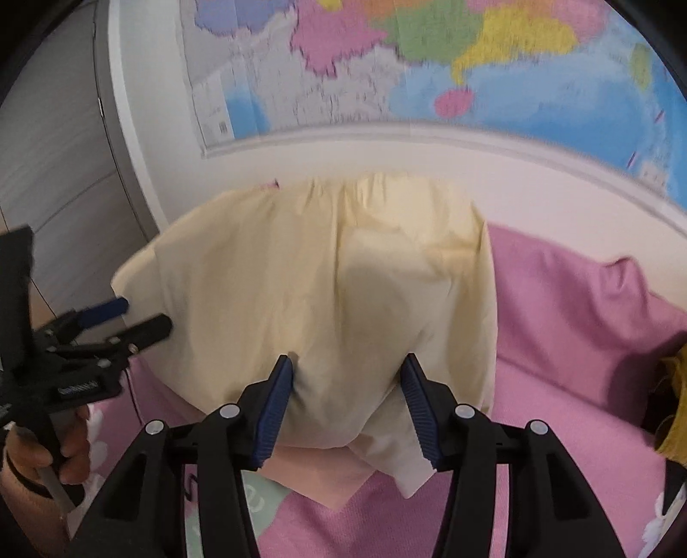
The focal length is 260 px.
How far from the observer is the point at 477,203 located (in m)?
0.21

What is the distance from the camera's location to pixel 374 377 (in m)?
0.11

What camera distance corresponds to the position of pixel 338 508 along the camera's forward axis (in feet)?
0.39

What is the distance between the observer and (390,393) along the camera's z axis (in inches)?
4.34

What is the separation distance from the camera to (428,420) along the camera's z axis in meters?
0.07

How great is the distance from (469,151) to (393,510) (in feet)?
0.91

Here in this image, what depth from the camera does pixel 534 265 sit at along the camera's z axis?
18.9cm

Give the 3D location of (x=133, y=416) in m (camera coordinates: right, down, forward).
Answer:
(-0.200, 0.116, 0.172)

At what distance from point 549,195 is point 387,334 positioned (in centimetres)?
19.0

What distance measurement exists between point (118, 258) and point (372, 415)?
1.34m

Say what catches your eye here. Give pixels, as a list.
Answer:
- bed (579, 343)

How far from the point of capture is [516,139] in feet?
0.51

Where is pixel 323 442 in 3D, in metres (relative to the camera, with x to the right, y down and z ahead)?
(-0.009, 0.067, 0.107)

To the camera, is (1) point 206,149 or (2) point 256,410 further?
(1) point 206,149

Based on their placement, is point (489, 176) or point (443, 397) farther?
point (489, 176)

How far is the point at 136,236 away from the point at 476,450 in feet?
4.51

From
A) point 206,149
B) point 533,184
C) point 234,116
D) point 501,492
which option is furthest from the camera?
point 206,149

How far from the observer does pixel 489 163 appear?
184mm
